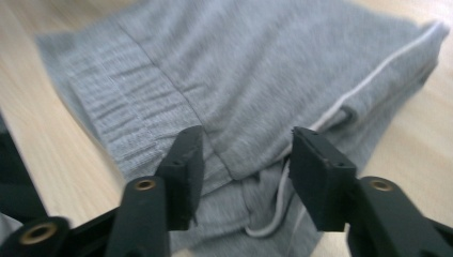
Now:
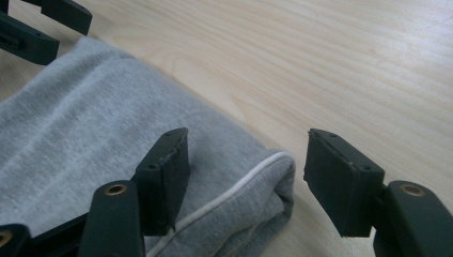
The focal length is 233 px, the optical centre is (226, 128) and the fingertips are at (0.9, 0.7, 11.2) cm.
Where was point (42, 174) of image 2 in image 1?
[251, 17]
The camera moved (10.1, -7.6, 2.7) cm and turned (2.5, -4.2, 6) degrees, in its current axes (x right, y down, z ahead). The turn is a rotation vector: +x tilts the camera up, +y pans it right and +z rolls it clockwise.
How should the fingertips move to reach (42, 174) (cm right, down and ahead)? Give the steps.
Same point in image 1: (251, 17)
Lens distortion: small
Corrected for the turn = (251, 17) rotated by (-2.5, 4.2, -6) degrees = (257, 25)
Parallax in x = 257 - 42 = 215 px
Pixels from centre = 257 - 226 = 31 px
Depth = (focal length * move right - pixels from centre * move ahead) / parallax = (233 * 10.1 - 31 * 2.7) / 215 = (2353.3 - 83.7) / 215 = 2269.6 / 215 = 10.6 cm
Right of the camera = (x - centre x) * depth / focal length = (42 - 226) * 10.6 / 233 = -8.4 cm
Down from the camera = (y - centre y) * depth / focal length = (174 - 128) * 10.6 / 233 = 2.1 cm
From the fingertips = (right, down, depth) - fingertips = (-8.4, 2.1, 10.6) - (0.9, 0.7, 11.2) = (-9.3, 1.4, -0.6) cm
Between the fingers? no
